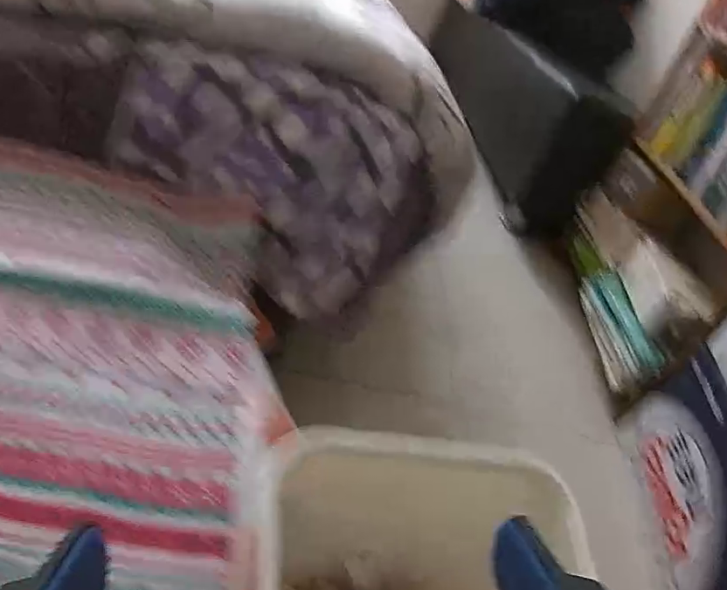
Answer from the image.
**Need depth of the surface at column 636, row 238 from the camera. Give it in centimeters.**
95.0

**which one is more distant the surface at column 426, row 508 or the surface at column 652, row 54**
surface at column 652, row 54

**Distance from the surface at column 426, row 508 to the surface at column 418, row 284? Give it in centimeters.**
61.5

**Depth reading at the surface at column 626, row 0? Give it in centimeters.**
141.4

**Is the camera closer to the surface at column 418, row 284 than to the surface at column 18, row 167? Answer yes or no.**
No

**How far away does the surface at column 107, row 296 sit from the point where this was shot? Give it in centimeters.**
31.7

